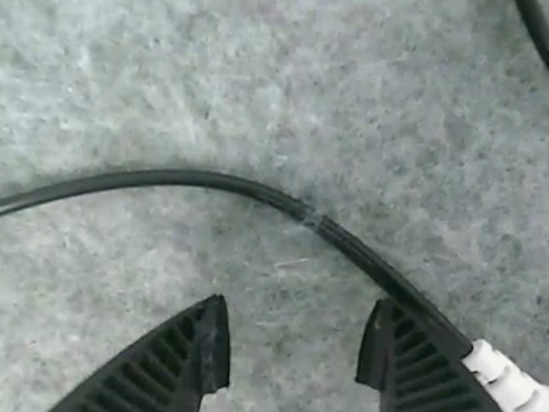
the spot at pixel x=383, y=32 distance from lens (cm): 13
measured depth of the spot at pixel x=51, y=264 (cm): 13
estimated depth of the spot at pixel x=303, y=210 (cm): 12
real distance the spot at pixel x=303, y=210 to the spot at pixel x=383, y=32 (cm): 4
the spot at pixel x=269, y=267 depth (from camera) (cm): 13
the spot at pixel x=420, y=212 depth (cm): 13
